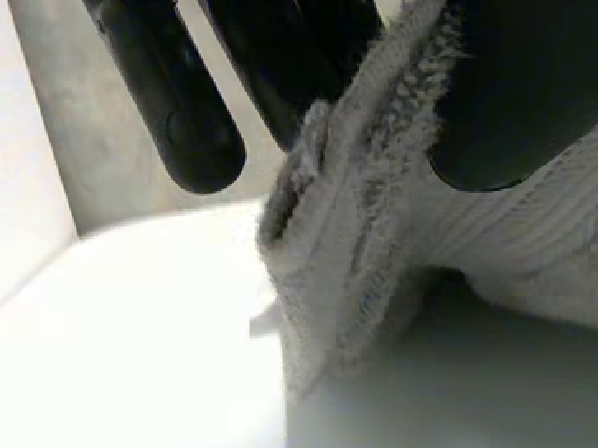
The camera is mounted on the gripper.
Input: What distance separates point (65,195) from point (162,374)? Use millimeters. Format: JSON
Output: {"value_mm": 358}
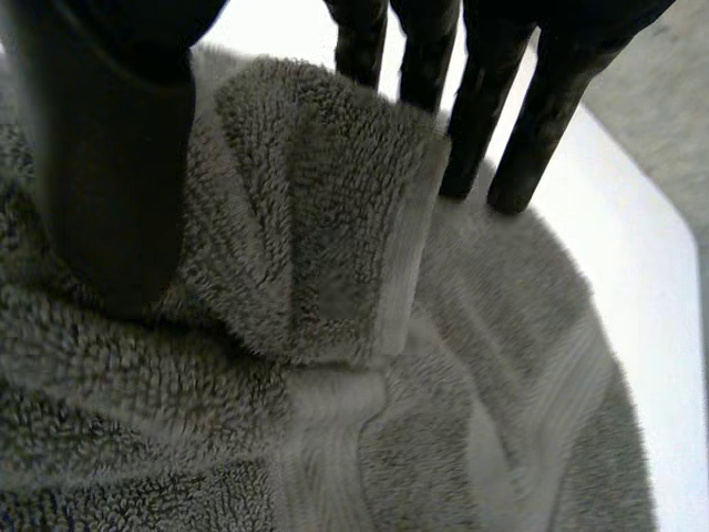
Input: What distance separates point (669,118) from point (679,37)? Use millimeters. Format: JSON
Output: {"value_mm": 90}
